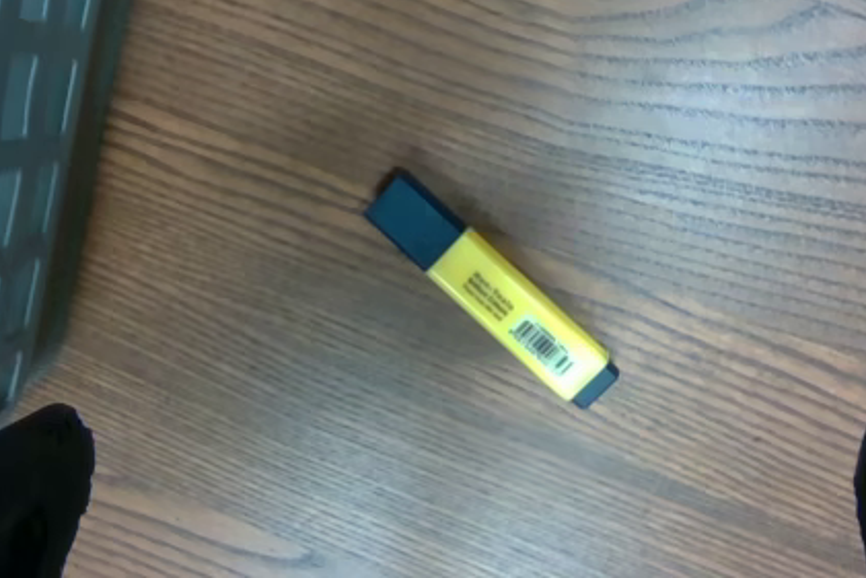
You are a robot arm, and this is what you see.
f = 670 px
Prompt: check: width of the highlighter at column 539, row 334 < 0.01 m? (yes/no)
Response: No

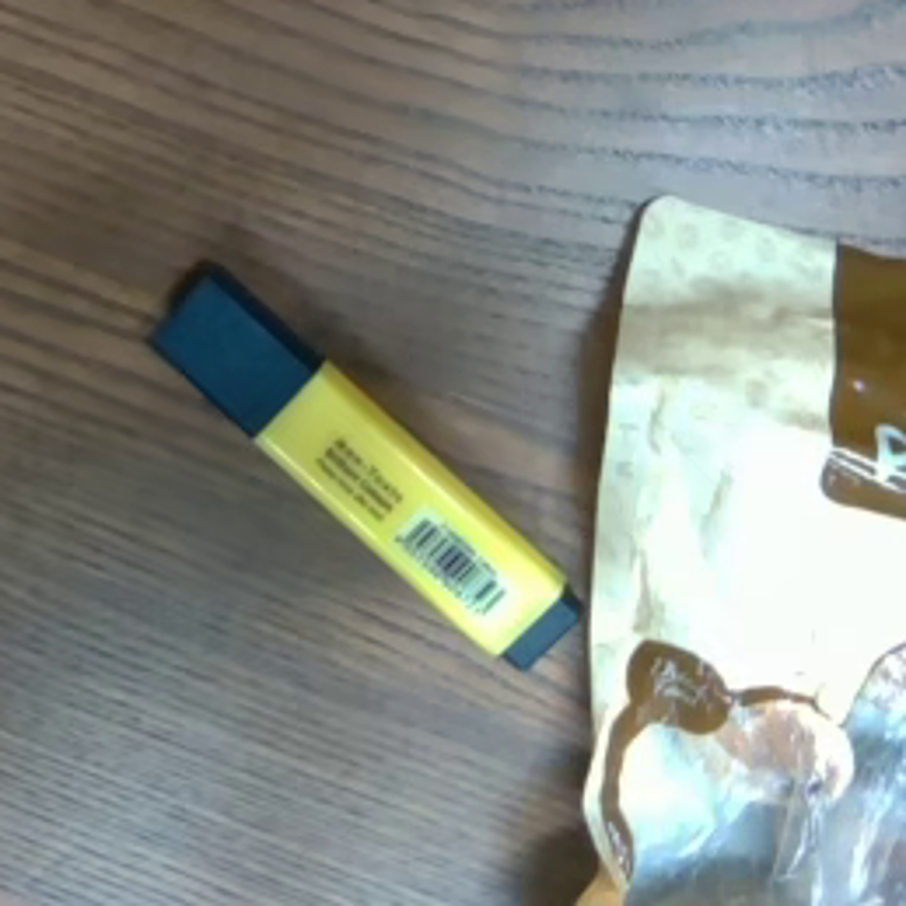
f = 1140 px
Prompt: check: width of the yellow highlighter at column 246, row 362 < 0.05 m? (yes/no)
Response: Yes

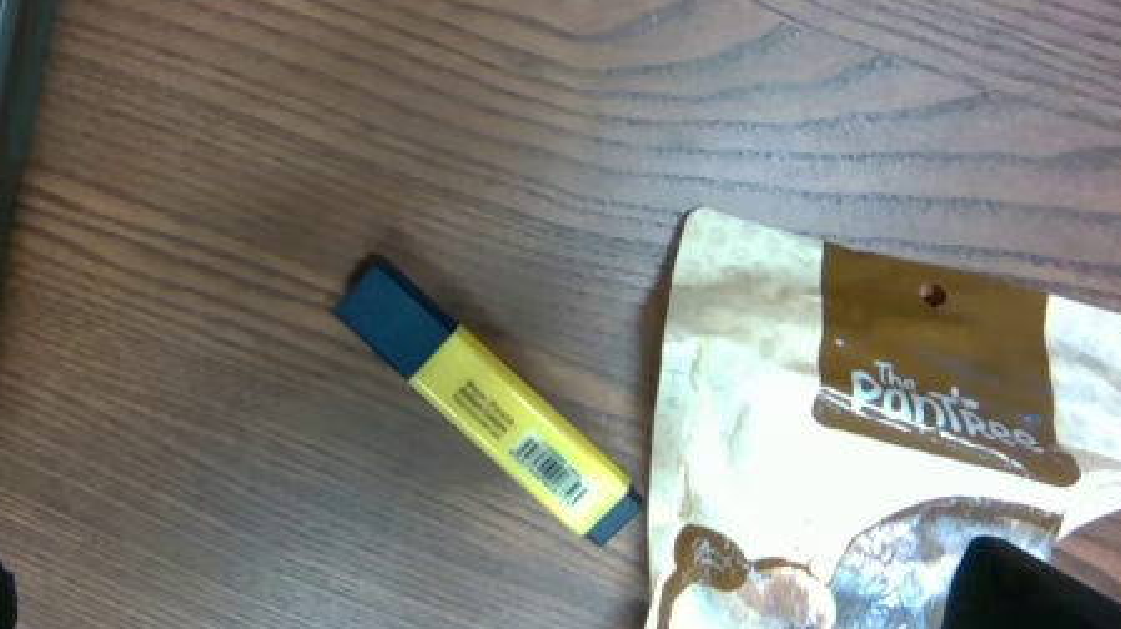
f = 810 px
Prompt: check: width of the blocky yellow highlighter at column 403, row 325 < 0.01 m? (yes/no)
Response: No

